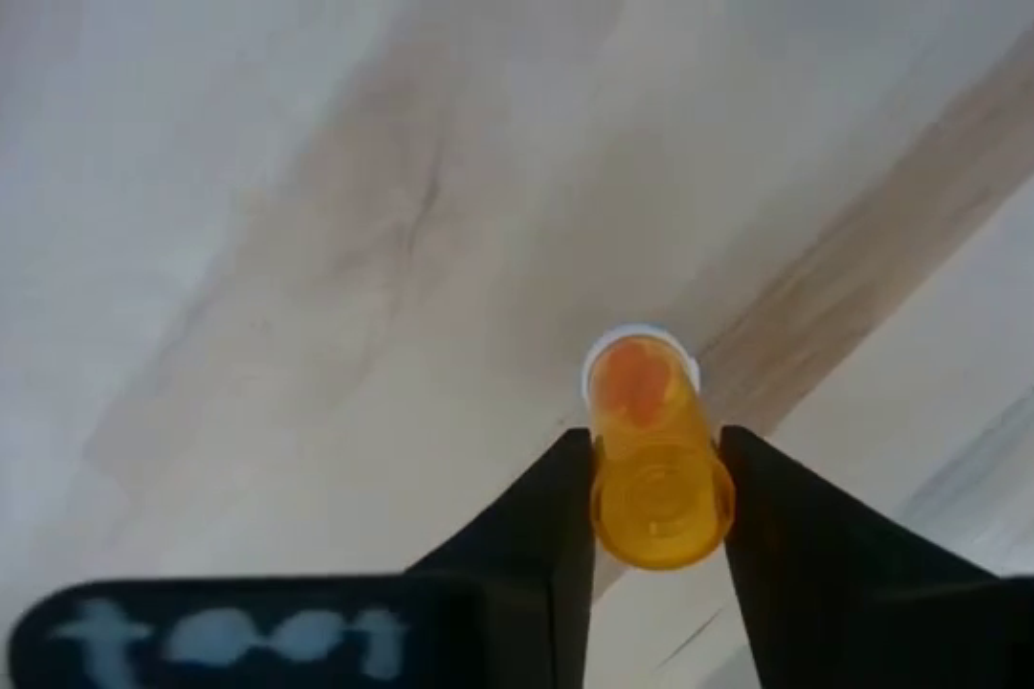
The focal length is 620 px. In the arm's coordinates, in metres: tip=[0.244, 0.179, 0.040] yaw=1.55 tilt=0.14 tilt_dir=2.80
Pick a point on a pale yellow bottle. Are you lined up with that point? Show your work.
Pale yellow bottle: at (665, 490)
Where the gripper would land: (665, 460)
Error right in the picture: about -0.002 m
Error up in the picture: about 0.003 m
Picture right, in the arm's axes = (cos(yaw), sin(yaw)) = (cos(1.55), sin(1.55)) = (0.021, 1.000)
Picture up, in the arm's axes = (-sin(yaw), cos(yaw)) = (-1.000, 0.021)
Move = error right * picture right + error up * picture up = -0.002 * (0.021, 1.000) + 0.003 * (-1.000, 0.021) = (-0.003, -0.002) m
Goal = tip + move = (0.244, 0.179) + (-0.003, -0.002) = (0.241, 0.177) m
Distance to move = sqrt((-0.003)^2 + (-0.002)^2) = 0.004 m
Lined up (within 0.02 m)? 0.004 < 0.02, so yes
